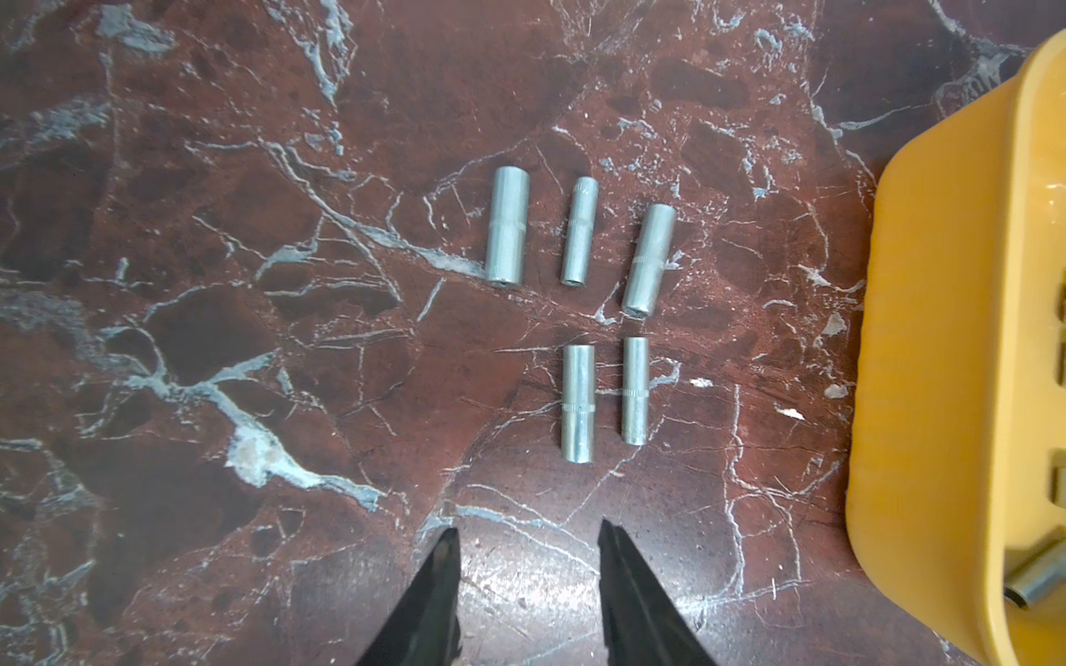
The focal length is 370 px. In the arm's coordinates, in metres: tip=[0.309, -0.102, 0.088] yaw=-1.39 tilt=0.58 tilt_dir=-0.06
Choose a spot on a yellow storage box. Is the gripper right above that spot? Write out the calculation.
Yellow storage box: pixel (960, 396)
Spot straight below the gripper: (506, 467)
Error right in the picture ≈ 0.162 m
Error up in the picture ≈ 0.030 m
Picture right, in the arm's axes = (cos(yaw), sin(yaw)) = (cos(-1.39), sin(-1.39)) = (0.180, -0.984)
Picture up, in the arm's axes = (-sin(yaw), cos(yaw)) = (0.984, 0.180)
Move = error right · picture right + error up · picture up = 0.162 · (0.180, -0.984) + 0.030 · (0.984, 0.180) = (0.059, -0.154) m
Goal = tip + move = (0.309, -0.102) + (0.059, -0.154) = (0.368, -0.256) m
Length of the move = √(0.059² + (-0.154)²) = 0.165 m
Lined up (within 0.02 m)? 0.165 ≥ 0.02, so no
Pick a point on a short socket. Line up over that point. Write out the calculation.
Short socket: pixel (505, 255)
Spot straight below the gripper: (506, 467)
Error right in the picture ≈ -0.002 m
Error up in the picture ≈ 0.087 m
Picture right, in the arm's axes = (cos(yaw), sin(yaw)) = (cos(-1.39), sin(-1.39)) = (0.180, -0.984)
Picture up, in the arm's axes = (-sin(yaw), cos(yaw)) = (0.984, 0.180)
Move = error right · picture right + error up · picture up = -0.002 · (0.180, -0.984) + 0.087 · (0.984, 0.180) = (0.085, 0.018) m
Goal = tip + move = (0.309, -0.102) + (0.085, 0.018) = (0.394, -0.084) m
Length of the move = √(0.085² + 0.018²) = 0.087 m
Lined up before the move (within 0.02 m)? 0.087 ≥ 0.02, so no
